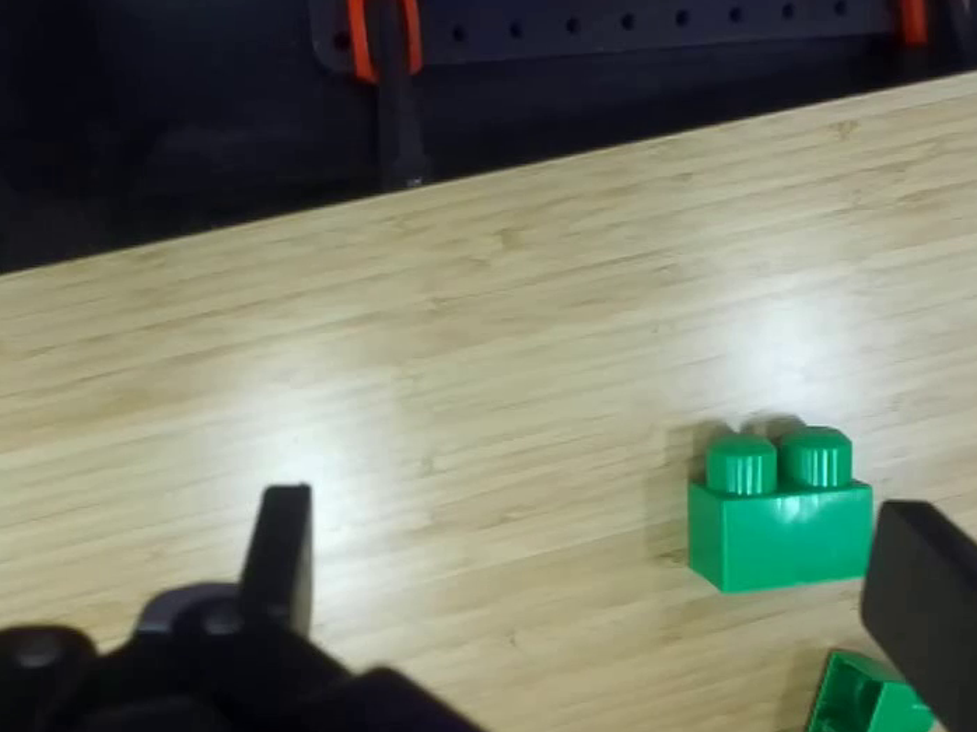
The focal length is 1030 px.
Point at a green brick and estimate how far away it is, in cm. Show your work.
Pixel: (783, 503)
Opposite edges: (688, 519), (872, 499)
Apparent span = √((872 − 688)² + (519 − 499)²) = 185 px
Real span ≈ 7.1 cm
Depth = focal length × real span ÷ apparent span = 1030 × 7.1 ÷ 185 = 39.5 cm
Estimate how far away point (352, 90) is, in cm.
109.8
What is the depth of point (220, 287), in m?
0.39
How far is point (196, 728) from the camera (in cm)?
11.2
